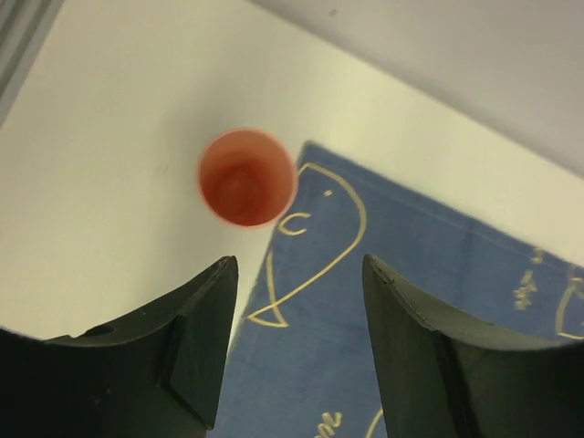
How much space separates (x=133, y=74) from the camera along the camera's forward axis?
40.6 centimetres

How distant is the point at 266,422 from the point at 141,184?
314 mm

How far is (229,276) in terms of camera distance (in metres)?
0.13

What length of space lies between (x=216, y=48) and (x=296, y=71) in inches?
4.00

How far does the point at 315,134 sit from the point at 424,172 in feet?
0.54

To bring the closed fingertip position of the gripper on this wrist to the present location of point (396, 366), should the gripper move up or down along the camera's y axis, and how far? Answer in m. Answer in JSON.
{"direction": "down", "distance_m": 0.021}

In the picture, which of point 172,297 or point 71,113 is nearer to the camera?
point 172,297

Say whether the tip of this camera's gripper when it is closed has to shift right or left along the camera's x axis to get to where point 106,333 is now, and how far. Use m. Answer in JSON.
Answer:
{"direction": "left", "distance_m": 0.039}

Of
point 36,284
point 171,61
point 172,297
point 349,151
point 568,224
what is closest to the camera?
point 172,297

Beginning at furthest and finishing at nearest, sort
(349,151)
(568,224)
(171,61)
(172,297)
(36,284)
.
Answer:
(568,224), (349,151), (171,61), (36,284), (172,297)

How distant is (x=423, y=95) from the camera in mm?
506

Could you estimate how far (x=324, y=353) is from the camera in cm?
44.2

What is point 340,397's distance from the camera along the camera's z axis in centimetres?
44.4

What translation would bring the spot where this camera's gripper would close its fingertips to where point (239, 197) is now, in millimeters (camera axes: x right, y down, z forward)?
(-69, -45, 275)

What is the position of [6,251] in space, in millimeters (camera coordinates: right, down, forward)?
(-300, 33, 364)

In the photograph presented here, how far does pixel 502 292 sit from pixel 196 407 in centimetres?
53.8

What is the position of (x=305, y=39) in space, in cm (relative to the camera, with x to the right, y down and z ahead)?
(1.1, -23.5, 46.4)

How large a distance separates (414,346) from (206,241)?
36.0 centimetres

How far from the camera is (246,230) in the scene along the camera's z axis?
1.402 ft

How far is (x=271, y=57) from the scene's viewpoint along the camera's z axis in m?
0.45

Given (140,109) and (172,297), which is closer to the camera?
(172,297)

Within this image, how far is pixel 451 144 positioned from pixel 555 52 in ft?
0.54

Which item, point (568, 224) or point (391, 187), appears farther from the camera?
point (568, 224)

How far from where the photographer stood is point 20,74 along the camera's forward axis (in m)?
0.38

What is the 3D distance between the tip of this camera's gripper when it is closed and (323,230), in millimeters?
304

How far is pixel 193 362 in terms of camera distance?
90 millimetres

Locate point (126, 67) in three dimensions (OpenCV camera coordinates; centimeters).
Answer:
(-19.5, -17.4, 40.4)
